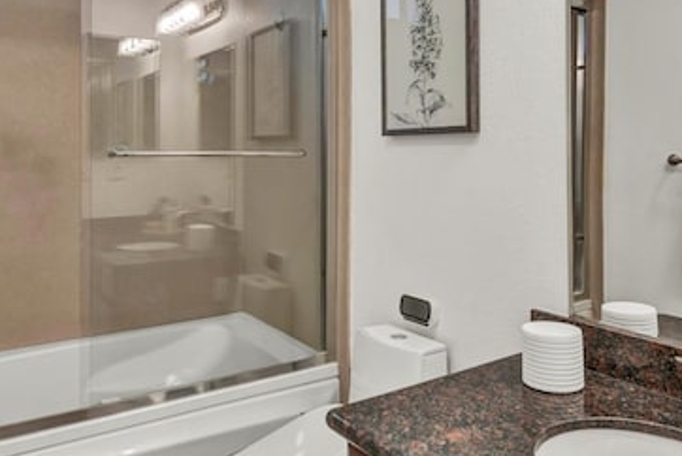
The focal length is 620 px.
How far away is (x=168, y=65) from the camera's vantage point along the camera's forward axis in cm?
208

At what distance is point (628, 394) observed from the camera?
3.73 feet

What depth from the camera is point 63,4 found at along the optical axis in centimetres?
251

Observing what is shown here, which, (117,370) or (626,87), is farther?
(117,370)

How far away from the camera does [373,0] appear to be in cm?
199

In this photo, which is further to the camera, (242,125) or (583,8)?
(242,125)

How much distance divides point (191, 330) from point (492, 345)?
116 centimetres

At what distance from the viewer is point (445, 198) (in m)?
1.71

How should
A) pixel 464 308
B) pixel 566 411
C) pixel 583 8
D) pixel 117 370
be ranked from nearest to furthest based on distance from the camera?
pixel 566 411, pixel 583 8, pixel 464 308, pixel 117 370

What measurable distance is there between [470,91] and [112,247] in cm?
128

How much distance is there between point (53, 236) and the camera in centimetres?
251

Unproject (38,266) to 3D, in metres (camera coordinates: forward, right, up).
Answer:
(2.48, -1.20, -0.16)

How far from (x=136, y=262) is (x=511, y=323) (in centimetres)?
132

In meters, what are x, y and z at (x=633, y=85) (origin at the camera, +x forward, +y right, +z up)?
(1.22, 0.57, 0.27)

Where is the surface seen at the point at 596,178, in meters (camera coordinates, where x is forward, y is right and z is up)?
(1.31, 0.54, 0.10)

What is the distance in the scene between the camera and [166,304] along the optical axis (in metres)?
2.21

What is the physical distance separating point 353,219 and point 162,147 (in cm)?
68

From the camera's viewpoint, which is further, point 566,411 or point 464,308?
point 464,308

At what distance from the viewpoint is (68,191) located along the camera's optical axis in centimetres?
253

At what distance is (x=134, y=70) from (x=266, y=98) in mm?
445

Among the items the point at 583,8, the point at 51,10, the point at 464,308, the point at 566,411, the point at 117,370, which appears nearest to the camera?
the point at 566,411

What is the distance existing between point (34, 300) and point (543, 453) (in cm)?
216

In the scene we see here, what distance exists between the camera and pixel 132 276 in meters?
2.16
